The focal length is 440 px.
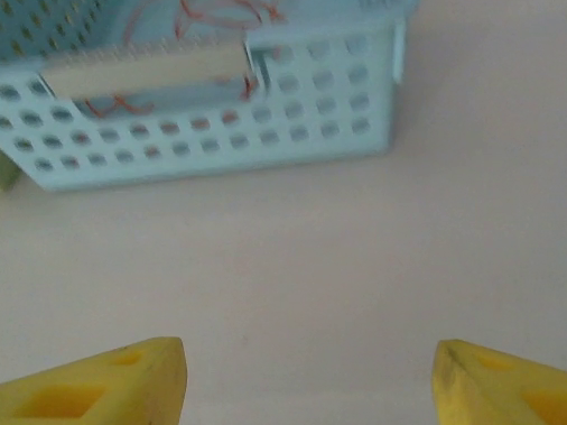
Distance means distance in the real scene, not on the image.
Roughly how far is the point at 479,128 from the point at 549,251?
76 millimetres

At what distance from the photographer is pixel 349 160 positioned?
0.737 ft

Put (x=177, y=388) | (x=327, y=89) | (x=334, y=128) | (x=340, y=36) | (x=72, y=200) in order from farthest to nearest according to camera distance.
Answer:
(x=72, y=200) > (x=334, y=128) > (x=327, y=89) > (x=340, y=36) > (x=177, y=388)

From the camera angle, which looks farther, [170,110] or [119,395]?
[170,110]

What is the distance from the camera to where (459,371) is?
79 mm

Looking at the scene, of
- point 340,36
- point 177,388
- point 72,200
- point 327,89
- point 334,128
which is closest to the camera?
point 177,388

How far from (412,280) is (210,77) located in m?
0.12

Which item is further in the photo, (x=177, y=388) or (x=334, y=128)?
(x=334, y=128)

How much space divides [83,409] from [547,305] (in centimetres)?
16.0

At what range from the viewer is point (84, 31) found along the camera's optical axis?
305 millimetres

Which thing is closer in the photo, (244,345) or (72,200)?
(244,345)

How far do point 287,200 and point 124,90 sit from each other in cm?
8.8

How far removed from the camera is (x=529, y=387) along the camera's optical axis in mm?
70

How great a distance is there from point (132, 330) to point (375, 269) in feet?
0.35

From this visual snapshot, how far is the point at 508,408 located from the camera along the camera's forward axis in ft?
0.21

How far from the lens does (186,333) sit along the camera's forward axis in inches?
7.28

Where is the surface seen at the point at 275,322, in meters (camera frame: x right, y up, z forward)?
(-0.003, -0.045, 0.181)

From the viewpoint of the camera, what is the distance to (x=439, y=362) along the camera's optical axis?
0.09 meters

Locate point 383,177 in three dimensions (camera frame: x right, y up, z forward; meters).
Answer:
(0.049, 0.017, 0.214)

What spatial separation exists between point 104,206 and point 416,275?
162 mm

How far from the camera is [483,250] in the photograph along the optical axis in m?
0.18

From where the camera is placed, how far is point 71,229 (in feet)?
0.76

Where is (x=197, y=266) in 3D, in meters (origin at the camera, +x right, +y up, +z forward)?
(-0.039, -0.024, 0.204)
